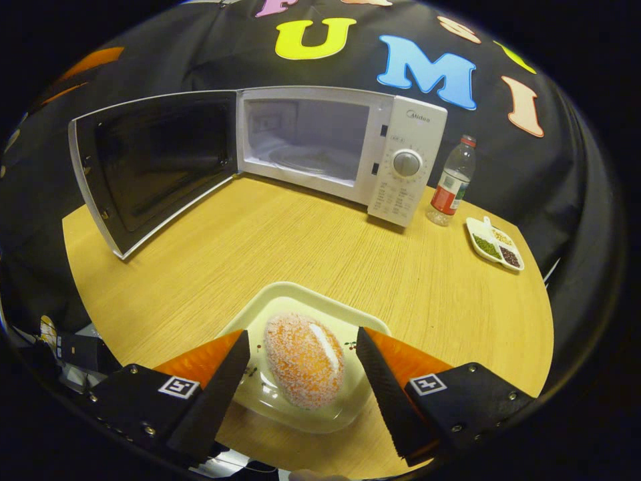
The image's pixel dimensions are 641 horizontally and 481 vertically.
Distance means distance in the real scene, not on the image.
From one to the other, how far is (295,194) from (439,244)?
0.300 m

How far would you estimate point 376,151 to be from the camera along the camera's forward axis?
1.051 feet

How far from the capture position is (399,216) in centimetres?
34.3

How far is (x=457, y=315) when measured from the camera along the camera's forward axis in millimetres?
225

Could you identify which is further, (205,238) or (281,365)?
(205,238)

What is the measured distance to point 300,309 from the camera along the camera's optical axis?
22.2cm

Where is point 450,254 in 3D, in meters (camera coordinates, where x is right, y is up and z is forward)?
(0.230, -0.026, 0.328)

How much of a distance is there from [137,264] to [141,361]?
162mm

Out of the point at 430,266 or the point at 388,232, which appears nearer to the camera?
the point at 430,266

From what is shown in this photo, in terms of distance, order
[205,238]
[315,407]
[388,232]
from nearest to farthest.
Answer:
[315,407] → [205,238] → [388,232]

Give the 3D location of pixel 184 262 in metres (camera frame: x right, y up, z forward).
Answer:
(-0.180, -0.032, 0.244)

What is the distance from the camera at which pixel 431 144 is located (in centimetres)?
24.9

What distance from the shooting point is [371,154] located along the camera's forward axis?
12.93 inches

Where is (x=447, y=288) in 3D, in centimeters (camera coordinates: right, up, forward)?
(18.4, -7.6, 26.1)

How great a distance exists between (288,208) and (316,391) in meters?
0.323

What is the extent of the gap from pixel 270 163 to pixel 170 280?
332 mm

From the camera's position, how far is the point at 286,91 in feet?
0.989

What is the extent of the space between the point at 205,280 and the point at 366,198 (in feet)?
1.001

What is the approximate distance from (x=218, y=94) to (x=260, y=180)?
0.244 meters

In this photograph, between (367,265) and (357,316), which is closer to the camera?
(357,316)

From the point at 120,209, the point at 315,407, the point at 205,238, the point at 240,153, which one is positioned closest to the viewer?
the point at 315,407

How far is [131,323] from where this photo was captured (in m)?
0.152

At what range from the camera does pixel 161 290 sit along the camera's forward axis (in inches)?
7.89
